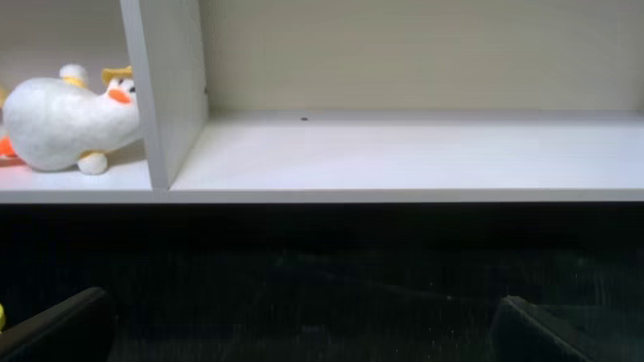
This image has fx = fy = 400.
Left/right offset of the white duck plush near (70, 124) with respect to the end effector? Around 188 millimeters left.
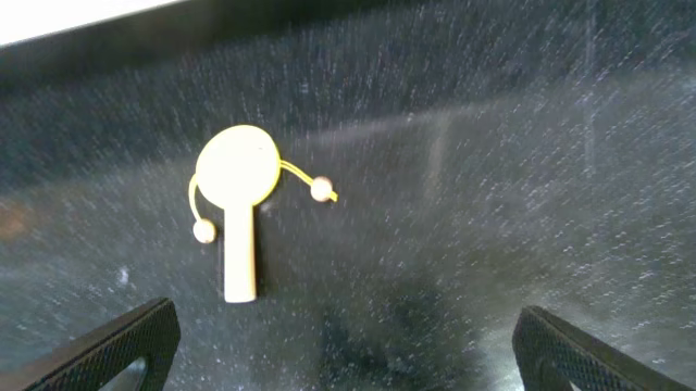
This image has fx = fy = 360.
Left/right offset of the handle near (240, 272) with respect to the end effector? Around 54 millimeters left.
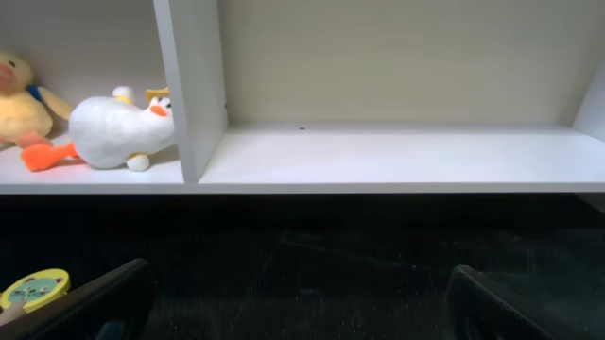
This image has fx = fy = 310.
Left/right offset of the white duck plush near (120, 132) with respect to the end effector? Around 188 millimeters left.
